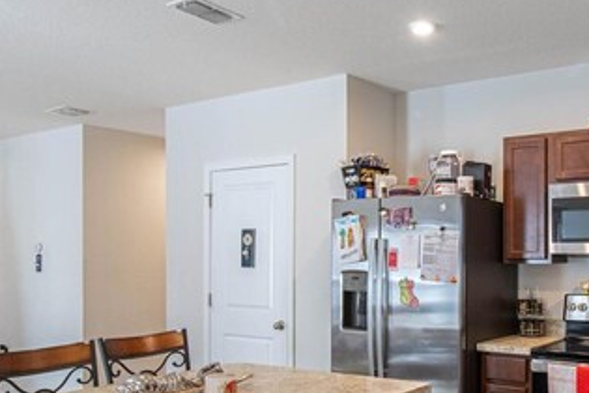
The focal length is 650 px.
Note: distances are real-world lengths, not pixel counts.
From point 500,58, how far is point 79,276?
4.06 meters

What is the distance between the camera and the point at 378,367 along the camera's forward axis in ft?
12.0

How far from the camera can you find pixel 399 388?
7.41ft

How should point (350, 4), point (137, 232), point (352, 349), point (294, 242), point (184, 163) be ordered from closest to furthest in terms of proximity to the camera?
point (350, 4)
point (352, 349)
point (294, 242)
point (184, 163)
point (137, 232)

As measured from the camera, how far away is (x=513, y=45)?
3592 mm

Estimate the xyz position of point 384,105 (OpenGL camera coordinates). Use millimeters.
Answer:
(642, 631, -4589)

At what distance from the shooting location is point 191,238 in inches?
205

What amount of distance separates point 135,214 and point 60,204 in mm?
626

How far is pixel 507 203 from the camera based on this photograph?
3751 mm

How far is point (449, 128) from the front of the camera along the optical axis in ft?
14.5

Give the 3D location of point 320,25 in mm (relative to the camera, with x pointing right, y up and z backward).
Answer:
(152, 867, -3452)

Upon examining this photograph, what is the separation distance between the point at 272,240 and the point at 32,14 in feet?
6.37

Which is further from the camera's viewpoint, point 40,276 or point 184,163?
point 40,276

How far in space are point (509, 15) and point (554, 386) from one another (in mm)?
1887

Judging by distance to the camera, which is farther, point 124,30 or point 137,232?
point 137,232

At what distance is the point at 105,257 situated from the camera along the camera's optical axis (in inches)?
242

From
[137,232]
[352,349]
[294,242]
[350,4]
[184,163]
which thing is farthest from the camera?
[137,232]

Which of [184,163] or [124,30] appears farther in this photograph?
[184,163]

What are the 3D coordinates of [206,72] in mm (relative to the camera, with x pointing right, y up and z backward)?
(-531, 777, -4394)

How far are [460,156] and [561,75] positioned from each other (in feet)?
2.64

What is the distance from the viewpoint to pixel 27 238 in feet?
21.7

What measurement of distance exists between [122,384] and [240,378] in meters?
0.50

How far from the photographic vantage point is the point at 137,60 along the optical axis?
4.25m
